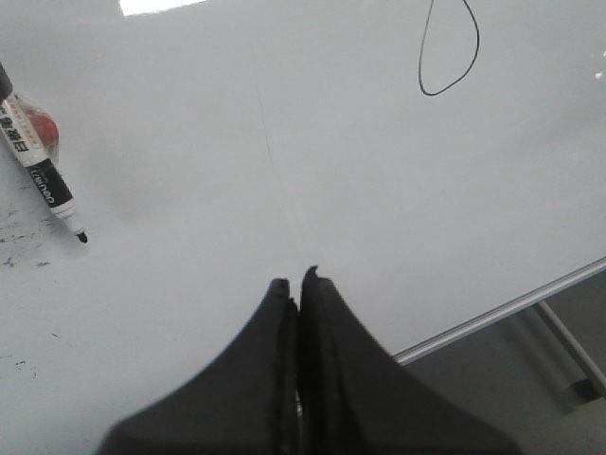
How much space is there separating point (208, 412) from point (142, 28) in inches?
11.06

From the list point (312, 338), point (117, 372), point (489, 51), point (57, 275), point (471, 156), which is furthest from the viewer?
point (471, 156)

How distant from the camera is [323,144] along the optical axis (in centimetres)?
36.6

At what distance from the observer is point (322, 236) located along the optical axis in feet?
1.29

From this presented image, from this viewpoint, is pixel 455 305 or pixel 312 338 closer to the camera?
pixel 312 338

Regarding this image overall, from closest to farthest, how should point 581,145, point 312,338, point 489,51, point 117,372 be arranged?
point 312,338, point 117,372, point 489,51, point 581,145

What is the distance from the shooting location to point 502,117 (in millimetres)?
420

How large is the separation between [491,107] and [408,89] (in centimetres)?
8.8

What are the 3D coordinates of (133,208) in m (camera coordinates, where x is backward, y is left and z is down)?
(-0.327, 0.119, 0.001)

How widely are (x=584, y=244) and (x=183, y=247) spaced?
1.442 feet

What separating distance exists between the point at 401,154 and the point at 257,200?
0.13m

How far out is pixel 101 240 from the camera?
1.071ft

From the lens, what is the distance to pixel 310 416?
0.311 feet

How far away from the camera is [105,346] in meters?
0.35

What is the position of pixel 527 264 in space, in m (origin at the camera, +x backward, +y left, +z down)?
(-0.500, -0.240, 0.062)

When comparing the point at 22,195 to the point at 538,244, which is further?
the point at 538,244

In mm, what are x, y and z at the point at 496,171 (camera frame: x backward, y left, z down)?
(-439, -181, -33)

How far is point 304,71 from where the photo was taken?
0.34 m

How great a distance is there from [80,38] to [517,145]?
371 mm

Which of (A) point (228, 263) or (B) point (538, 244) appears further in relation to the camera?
(B) point (538, 244)

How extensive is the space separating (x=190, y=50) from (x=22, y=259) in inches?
6.99

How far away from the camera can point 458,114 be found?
40.2 centimetres

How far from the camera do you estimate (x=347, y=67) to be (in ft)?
1.15
